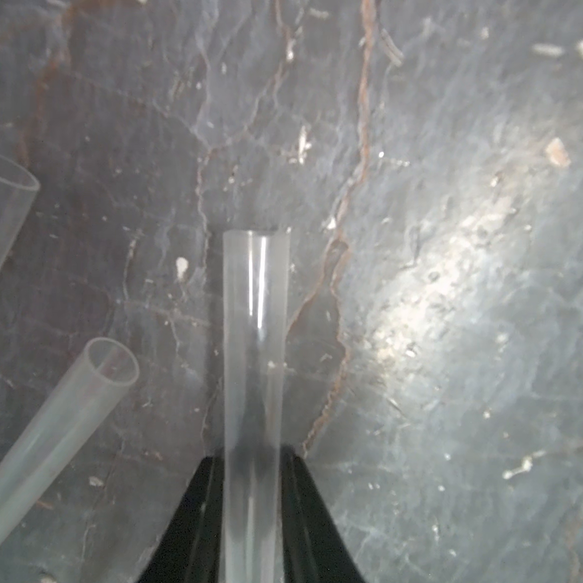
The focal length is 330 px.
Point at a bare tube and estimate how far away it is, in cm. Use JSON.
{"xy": [102, 374], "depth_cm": 9.4}
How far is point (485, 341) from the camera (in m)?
0.08
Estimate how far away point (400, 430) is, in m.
0.09
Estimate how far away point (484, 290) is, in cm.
7.9
